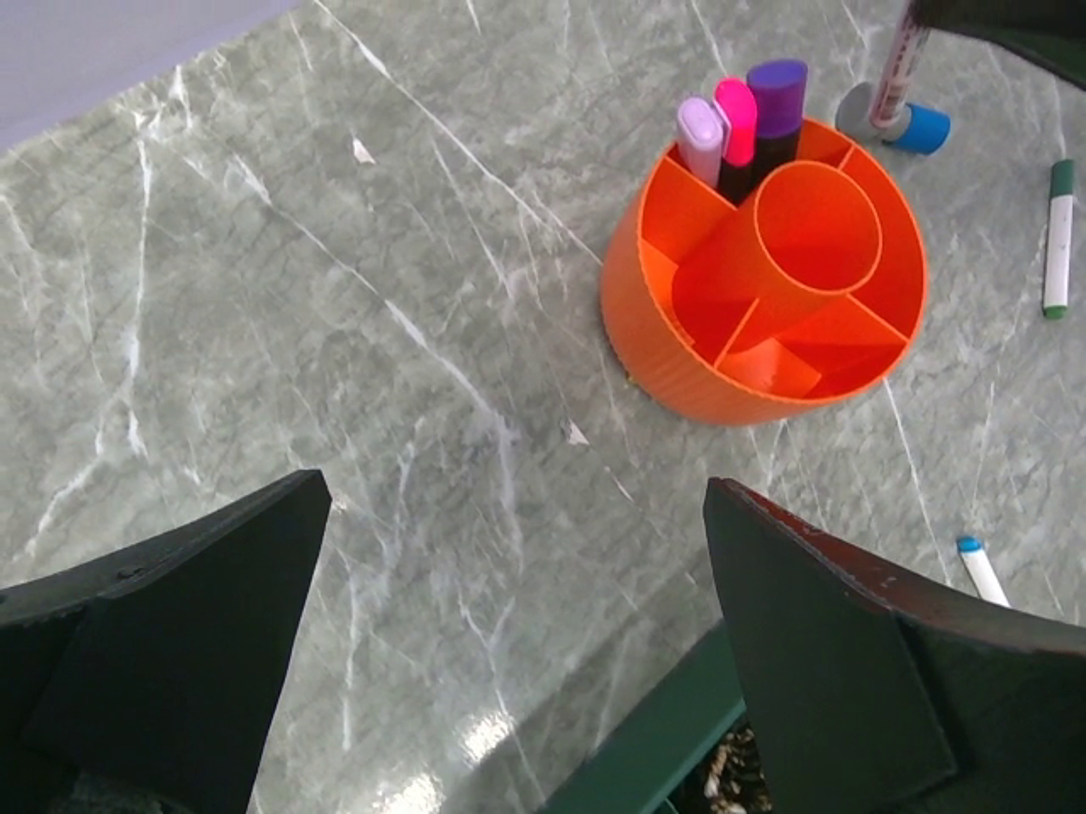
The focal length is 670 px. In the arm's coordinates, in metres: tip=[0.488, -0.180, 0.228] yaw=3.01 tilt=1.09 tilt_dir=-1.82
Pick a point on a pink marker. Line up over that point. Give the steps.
Pink marker: at (733, 97)
Spot straight below the gripper: (442, 518)
Offset right in the picture ≈ 0.108 m
Offset up in the picture ≈ 0.177 m
Picture right, in the arm's axes = (cos(yaw), sin(yaw)) = (cos(3.01), sin(3.01)) = (-0.991, 0.131)
Picture up, in the arm's axes = (-sin(yaw), cos(yaw)) = (-0.131, -0.991)
Move = offset right * picture right + offset up * picture up = 0.108 * (-0.991, 0.131) + 0.177 * (-0.131, -0.991) = (-0.130, -0.161) m
Goal = tip + move = (0.488, -0.180) + (-0.130, -0.161) = (0.358, -0.341) m
Length of the move = sqrt((-0.130)^2 + (-0.161)^2) = 0.207 m
Lined up before the move (within 0.02 m)? 0.207 >= 0.02, so no
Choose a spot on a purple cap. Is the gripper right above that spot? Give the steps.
Purple cap: at (778, 80)
Spot straight below the gripper: (442, 518)
Offset right in the picture ≈ 0.130 m
Offset up in the picture ≈ 0.188 m
Picture right, in the arm's axes = (cos(yaw), sin(yaw)) = (cos(3.01), sin(3.01)) = (-0.991, 0.131)
Picture up, in the arm's axes = (-sin(yaw), cos(yaw)) = (-0.131, -0.991)
Move = offset right * picture right + offset up * picture up = 0.130 * (-0.991, 0.131) + 0.188 * (-0.131, -0.991) = (-0.153, -0.169) m
Goal = tip + move = (0.488, -0.180) + (-0.153, -0.169) = (0.335, -0.349) m
Length of the move = sqrt((-0.153)^2 + (-0.169)^2) = 0.228 m
Lined up (within 0.02 m)? 0.228 >= 0.02, so no
